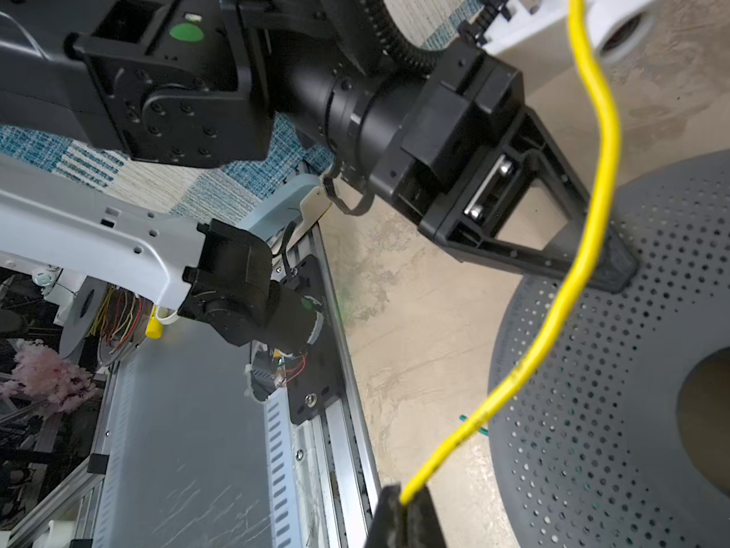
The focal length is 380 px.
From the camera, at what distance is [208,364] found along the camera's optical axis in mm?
579

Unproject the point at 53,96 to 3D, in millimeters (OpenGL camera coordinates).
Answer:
(-138, 74, -192)

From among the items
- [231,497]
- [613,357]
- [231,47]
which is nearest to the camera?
[613,357]

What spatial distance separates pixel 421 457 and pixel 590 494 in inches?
6.40

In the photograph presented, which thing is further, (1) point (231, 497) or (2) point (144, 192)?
(2) point (144, 192)

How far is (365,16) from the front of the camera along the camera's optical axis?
6.31 inches

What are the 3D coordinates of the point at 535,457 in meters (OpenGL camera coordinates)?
(0.081, -0.081, -0.169)

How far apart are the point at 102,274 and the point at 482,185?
0.30 m

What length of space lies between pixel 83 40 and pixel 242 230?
19.7 centimetres

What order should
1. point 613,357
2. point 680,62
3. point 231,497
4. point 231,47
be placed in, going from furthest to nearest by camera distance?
point 231,497, point 680,62, point 231,47, point 613,357

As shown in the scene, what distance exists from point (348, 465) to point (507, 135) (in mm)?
291

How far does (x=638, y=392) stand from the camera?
0.490 ft

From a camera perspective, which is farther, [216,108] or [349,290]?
[349,290]

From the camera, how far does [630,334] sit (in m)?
0.17

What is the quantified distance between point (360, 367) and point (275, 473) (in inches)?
5.35

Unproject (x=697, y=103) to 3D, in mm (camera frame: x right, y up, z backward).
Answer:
(243, 116, -262)

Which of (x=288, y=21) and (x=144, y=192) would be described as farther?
(x=144, y=192)

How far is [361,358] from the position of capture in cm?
38.2

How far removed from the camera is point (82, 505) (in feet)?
2.15

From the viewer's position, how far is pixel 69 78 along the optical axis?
18.5cm

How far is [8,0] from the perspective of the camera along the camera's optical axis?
19.3 cm

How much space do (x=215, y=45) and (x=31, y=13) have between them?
0.08 metres

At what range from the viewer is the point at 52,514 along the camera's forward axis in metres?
0.68
